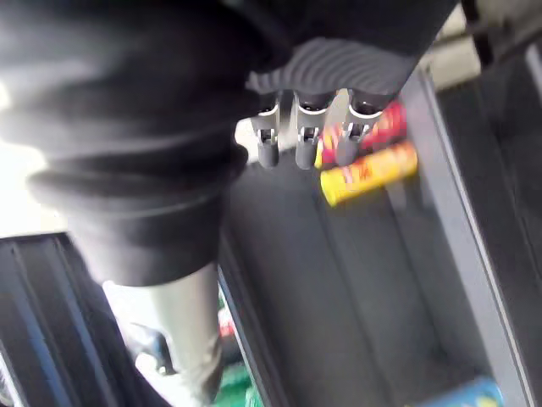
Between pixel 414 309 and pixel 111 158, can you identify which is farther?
pixel 414 309

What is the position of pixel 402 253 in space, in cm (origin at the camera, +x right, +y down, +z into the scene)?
(33.0, 9.3, 61.0)

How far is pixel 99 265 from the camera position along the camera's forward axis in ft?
0.26

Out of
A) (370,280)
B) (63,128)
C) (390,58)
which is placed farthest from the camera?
(370,280)

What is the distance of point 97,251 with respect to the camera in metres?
0.07

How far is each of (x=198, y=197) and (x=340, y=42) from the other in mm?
52

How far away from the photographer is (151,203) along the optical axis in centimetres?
6.1

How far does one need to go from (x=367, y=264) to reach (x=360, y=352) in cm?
21.3

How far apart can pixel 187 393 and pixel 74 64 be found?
0.428 ft

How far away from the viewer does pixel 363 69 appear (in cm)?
7.2

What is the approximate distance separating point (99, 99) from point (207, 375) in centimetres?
11.6

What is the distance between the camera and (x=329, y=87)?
0.252ft

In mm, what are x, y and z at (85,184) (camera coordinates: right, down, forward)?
(-39, -7, 56)

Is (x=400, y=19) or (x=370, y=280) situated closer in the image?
(x=400, y=19)

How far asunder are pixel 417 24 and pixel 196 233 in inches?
3.08

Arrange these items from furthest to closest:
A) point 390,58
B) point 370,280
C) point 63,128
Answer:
point 370,280
point 390,58
point 63,128

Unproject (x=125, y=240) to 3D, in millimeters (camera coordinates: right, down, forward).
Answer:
(-37, 7, 69)

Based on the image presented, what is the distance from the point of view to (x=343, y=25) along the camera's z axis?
5.7 centimetres

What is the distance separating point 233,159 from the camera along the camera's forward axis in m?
0.07

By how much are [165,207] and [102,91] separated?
28 mm

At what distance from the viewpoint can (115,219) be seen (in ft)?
0.21

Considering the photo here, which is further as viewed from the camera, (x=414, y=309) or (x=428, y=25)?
(x=414, y=309)

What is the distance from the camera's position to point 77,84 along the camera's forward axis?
42mm
